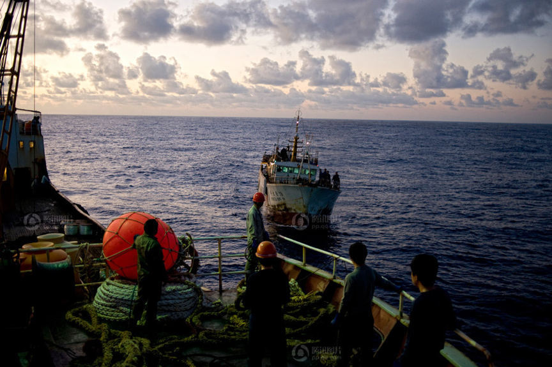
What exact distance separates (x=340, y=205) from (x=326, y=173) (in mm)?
7022

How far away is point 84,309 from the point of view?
670 centimetres

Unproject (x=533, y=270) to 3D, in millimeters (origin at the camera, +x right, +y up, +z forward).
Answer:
(14142, -4801, 20766)

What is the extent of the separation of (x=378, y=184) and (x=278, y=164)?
2183 cm

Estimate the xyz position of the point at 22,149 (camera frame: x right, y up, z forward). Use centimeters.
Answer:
(-1706, 232, 2550)

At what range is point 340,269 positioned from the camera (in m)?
20.2

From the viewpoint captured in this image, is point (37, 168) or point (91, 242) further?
point (37, 168)

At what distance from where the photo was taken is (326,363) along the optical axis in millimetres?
5438

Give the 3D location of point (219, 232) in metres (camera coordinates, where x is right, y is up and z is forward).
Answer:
(-4.09, -3.51, 27.36)

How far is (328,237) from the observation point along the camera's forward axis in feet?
88.2

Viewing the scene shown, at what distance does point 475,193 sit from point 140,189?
38.1m

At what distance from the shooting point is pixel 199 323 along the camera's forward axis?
647 cm

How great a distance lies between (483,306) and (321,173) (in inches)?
618

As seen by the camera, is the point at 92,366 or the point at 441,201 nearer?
the point at 92,366

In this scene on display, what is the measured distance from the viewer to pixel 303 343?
5.86m

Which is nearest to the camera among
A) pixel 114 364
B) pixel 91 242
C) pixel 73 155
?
pixel 114 364

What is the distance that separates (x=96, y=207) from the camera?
33.8 meters

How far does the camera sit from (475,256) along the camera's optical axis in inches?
893

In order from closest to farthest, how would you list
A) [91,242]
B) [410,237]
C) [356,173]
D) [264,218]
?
[91,242]
[410,237]
[264,218]
[356,173]

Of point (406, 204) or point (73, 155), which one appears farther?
point (73, 155)

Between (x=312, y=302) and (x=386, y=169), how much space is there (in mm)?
59522

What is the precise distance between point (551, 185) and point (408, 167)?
22026mm

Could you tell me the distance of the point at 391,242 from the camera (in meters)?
25.4
